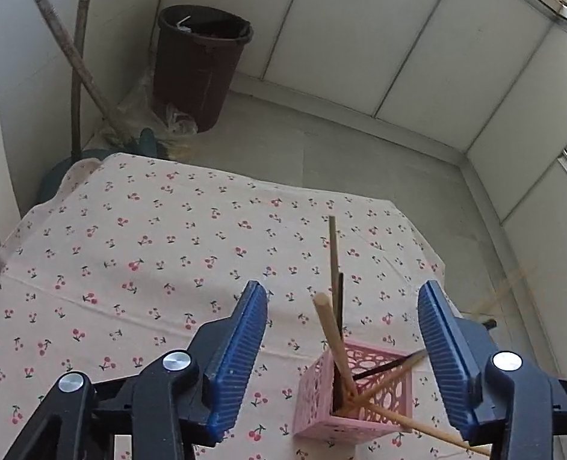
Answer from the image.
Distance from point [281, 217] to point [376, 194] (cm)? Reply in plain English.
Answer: That's roughly 63.5 cm.
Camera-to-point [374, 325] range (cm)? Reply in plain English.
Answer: 42.9 cm, roughly.
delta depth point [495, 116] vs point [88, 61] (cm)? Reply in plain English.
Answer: It's 45.5 cm deeper.
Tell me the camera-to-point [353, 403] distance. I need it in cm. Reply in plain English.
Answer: Maybe 28.5 cm.
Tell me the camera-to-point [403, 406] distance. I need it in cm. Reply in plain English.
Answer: 27.3 cm or so.
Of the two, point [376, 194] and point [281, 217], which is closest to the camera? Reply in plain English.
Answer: Point [281, 217] is closer to the camera.
